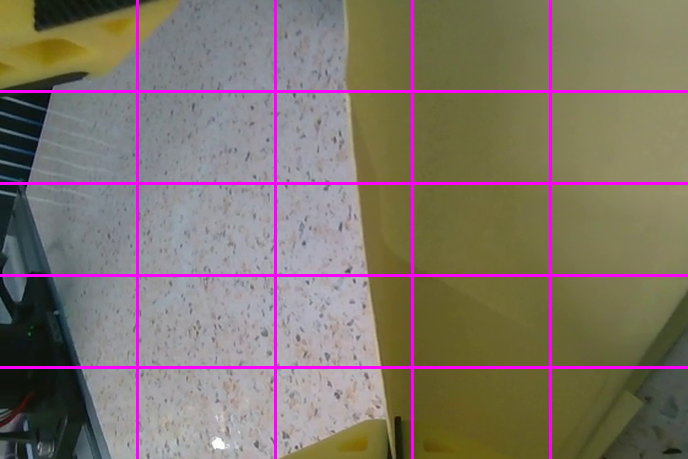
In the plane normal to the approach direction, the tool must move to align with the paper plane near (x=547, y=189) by 3.2 centimetres to the right and 4.2 centimetres up.
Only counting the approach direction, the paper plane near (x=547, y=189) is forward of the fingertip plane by 3.2 centimetres.
